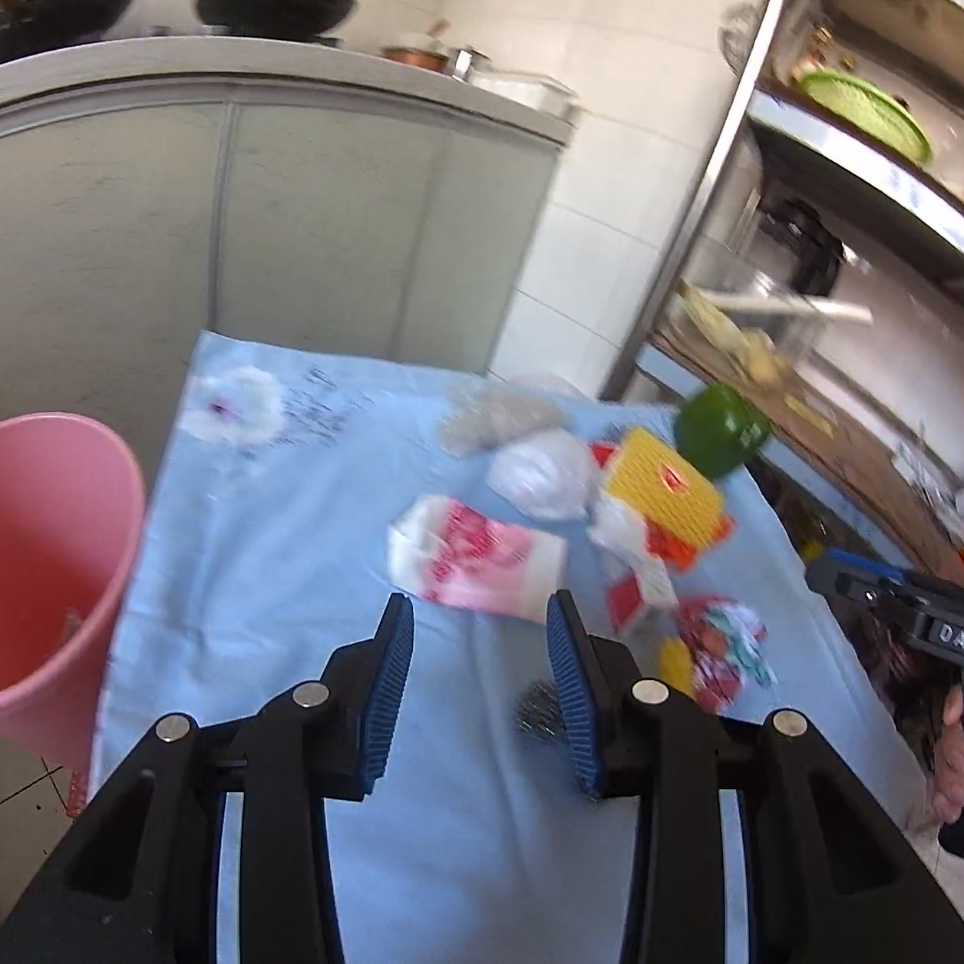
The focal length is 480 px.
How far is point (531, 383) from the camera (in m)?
1.11
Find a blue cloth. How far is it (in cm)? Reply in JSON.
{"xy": [476, 854], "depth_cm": 15.3}
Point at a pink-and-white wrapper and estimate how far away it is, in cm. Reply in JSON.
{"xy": [454, 556], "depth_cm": 24.0}
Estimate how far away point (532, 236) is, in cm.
103.5
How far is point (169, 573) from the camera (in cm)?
19.6
